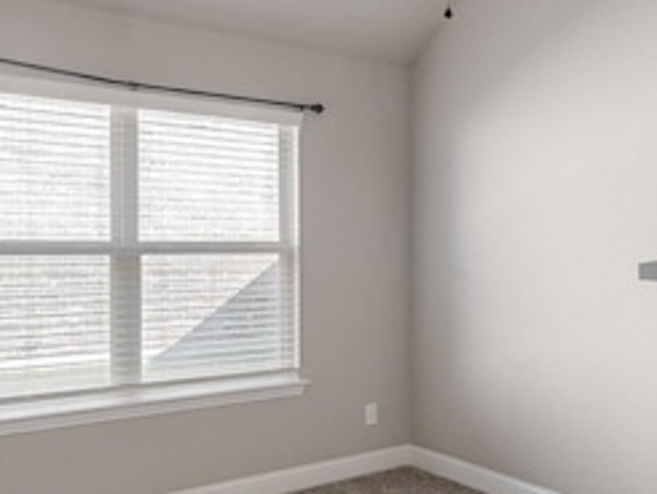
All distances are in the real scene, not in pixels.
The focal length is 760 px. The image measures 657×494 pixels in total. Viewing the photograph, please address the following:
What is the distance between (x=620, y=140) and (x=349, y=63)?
63.3 inches

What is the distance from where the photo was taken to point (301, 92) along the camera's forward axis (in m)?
4.01

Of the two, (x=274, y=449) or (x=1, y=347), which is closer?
(x=1, y=347)

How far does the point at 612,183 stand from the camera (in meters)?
3.19

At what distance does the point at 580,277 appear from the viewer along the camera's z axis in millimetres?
3348

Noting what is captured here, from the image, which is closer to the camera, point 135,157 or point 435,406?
point 135,157

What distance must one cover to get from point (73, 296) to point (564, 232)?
2.24 meters

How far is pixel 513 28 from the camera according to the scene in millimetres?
3673

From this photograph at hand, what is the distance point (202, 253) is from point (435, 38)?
174 centimetres

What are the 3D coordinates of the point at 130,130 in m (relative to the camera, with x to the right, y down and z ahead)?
(-0.91, -0.54, 3.58)

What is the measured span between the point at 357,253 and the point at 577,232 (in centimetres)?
128

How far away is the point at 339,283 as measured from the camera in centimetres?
415

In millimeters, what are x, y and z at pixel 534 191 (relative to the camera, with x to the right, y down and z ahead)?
(989, -262, 3560)

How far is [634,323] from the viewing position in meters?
3.12

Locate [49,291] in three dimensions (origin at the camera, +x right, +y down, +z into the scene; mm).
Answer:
(-1216, 194, 3406)

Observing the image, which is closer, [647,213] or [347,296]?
[647,213]

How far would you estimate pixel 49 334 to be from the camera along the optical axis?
134 inches

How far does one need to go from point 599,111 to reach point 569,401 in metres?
1.31

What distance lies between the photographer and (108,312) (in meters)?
3.56

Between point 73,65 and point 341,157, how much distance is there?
1.44m

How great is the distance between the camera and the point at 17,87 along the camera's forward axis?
3.24m
